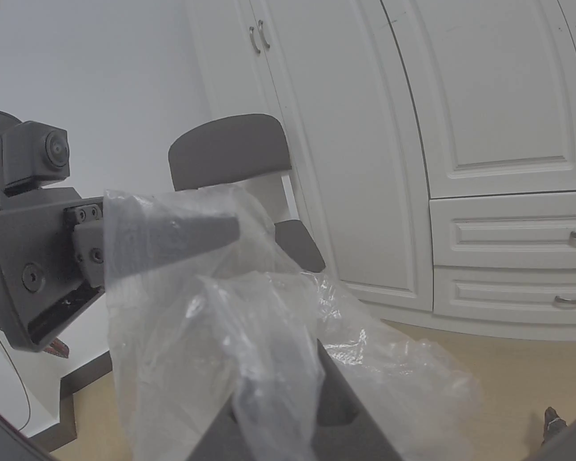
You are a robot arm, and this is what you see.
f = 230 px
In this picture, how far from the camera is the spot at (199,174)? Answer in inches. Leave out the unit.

26.9

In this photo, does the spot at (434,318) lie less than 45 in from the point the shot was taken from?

Yes.

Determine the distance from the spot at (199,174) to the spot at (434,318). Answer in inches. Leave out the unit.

34.4

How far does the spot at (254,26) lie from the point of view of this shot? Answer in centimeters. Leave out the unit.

60.9

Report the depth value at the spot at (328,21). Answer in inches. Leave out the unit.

18.6

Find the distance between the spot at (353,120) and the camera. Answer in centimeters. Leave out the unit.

56.4

